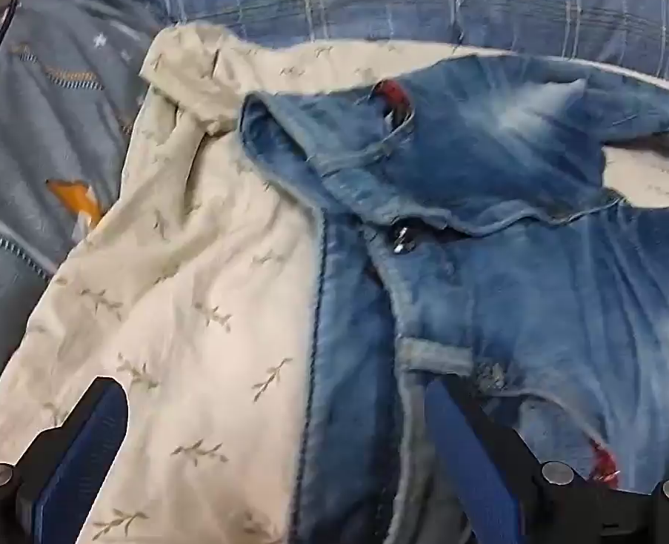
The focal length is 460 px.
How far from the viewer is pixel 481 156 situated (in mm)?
302

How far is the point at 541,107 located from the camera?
1.031 feet

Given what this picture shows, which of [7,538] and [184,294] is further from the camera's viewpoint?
[184,294]

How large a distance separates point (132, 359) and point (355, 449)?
0.114 metres

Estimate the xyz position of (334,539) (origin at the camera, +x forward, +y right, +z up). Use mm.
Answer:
(153, 3, -101)

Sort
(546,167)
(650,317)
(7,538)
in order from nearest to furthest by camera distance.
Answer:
(7,538)
(650,317)
(546,167)

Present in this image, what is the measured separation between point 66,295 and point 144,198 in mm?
93

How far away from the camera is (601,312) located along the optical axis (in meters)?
0.222

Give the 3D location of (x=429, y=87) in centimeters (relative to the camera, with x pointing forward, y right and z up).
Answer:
(31.2, 7.2, 13.3)

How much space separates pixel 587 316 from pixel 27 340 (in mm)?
284

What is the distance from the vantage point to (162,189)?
290 millimetres

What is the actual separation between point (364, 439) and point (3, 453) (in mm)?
148

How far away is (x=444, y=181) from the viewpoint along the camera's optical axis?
28.7 centimetres

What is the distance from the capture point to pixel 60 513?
65 millimetres

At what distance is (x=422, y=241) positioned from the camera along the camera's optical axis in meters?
0.247

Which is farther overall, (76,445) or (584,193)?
(584,193)

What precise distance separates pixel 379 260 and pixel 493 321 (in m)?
0.065

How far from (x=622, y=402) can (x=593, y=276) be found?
8.5 cm

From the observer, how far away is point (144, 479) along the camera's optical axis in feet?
0.566

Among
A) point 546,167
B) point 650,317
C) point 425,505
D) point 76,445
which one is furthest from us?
point 546,167

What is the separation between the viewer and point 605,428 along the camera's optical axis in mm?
172

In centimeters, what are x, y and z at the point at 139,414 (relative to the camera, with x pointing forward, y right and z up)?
(19.0, -8.7, -6.7)

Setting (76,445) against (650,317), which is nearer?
(76,445)
